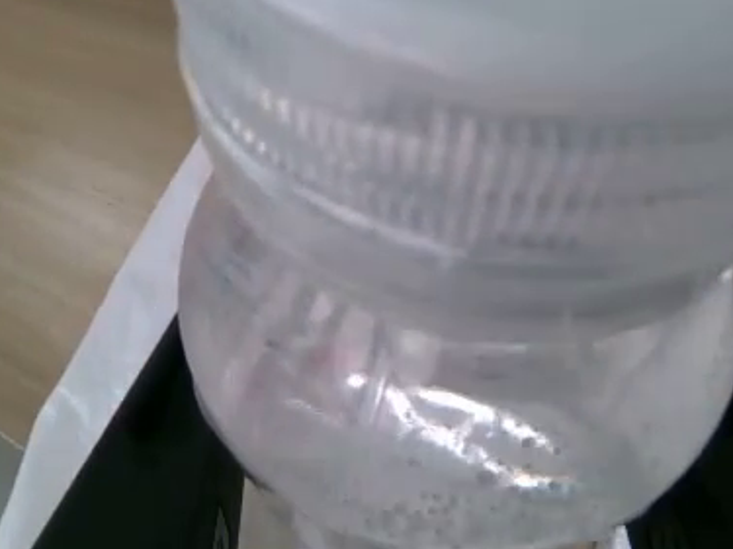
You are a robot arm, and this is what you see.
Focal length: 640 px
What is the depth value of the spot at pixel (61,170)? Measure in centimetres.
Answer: 43 cm from the camera.
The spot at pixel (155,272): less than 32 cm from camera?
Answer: Yes.
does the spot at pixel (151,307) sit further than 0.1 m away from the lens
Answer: Yes.
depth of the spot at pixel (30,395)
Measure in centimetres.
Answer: About 36 cm from the camera.
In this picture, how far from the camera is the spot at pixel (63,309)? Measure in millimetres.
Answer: Depth: 383 mm.
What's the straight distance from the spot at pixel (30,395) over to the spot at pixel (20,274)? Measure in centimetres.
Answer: The distance is about 9 cm.
